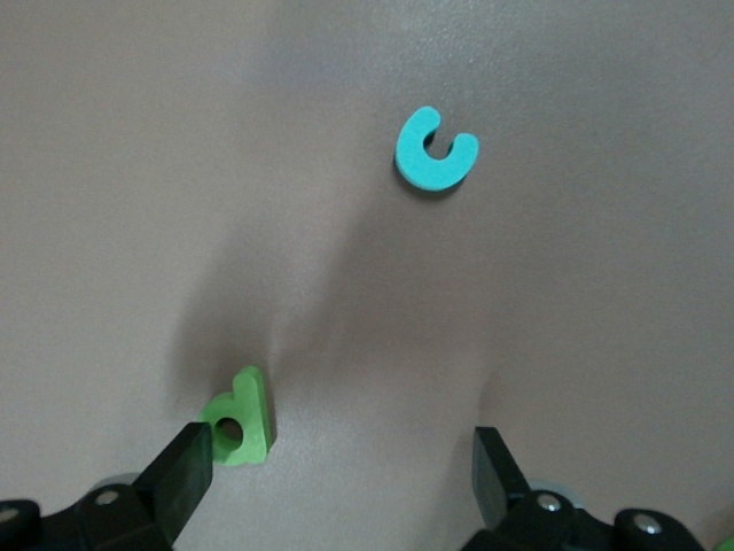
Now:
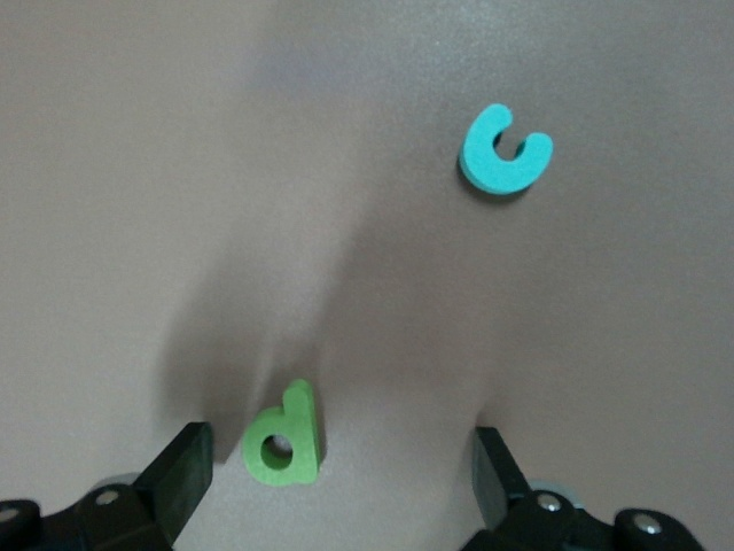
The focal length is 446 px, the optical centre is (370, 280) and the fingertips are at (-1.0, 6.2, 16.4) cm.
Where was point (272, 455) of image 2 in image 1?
[225, 437]
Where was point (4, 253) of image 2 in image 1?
out of view
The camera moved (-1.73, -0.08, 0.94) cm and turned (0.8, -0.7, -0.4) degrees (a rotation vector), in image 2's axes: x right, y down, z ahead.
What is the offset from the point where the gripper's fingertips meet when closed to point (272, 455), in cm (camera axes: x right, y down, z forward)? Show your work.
Same point in image 1: (225, 437)
Lens distortion: small
With the camera's turn undone = (225, 437) rotated by (-0.8, 0.7, 0.4) degrees = (229, 442)
Shift in x = 229 - 272 = -43 px
Pixels from centre = 229 - 370 = -141 px
Depth = (focal length · move right - pixels from centre · move ahead) / shift = (446 · (-1.73) - (-141) · 0.94) / (-43) = (-771.58 - (-132.54)) / (-43) = -639.04 / (-43) = 14.9 cm
Right of the camera = (x - centre x) · depth / focal length = (272 - 370) · 14.9 / 446 = -3.3 cm
Down from the camera = (y - centre y) · depth / focal length = (455 - 280) · 14.9 / 446 = 5.8 cm
From the fingertips = (right, down, depth) - fingertips = (-3.3, 5.8, 14.9) - (-1.0, 6.2, 16.4) = (-2.3, -0.4, -1.5) cm
If I closed now, would that point be between the fingertips? maybe
